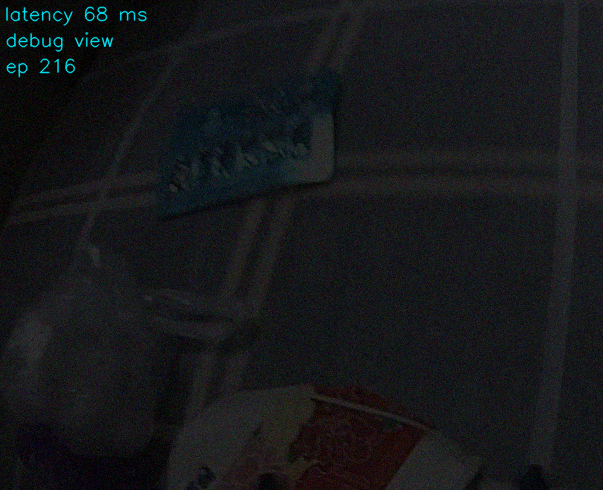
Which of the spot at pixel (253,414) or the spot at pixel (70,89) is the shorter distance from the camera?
Pretty sure it's the spot at pixel (253,414).
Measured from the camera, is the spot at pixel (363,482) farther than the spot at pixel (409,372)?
no
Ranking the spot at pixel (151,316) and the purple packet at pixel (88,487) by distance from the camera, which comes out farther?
I'd go with the spot at pixel (151,316).
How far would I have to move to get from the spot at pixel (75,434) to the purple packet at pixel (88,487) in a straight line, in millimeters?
21 millimeters
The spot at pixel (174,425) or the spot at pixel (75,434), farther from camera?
The spot at pixel (174,425) is further away.
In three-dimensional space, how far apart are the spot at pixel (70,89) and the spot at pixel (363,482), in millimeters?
625 millimeters
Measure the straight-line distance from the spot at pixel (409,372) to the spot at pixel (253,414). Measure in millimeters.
55 millimeters
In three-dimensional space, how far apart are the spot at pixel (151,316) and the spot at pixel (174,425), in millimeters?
Around 46 millimeters.
